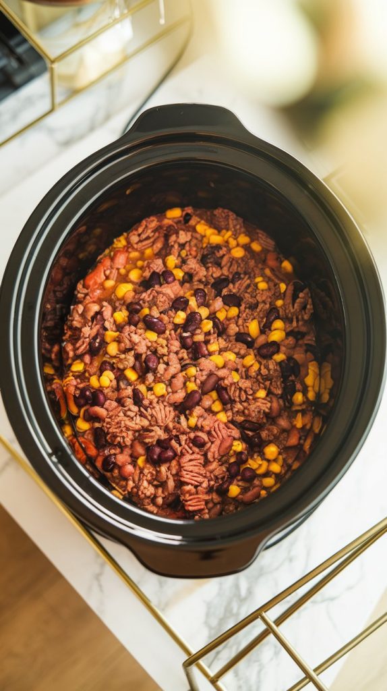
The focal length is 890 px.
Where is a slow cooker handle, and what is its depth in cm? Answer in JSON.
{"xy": [189, 121], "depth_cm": 69.1}
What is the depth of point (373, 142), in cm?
82.8
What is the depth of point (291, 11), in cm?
82.2
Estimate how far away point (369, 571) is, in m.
0.729
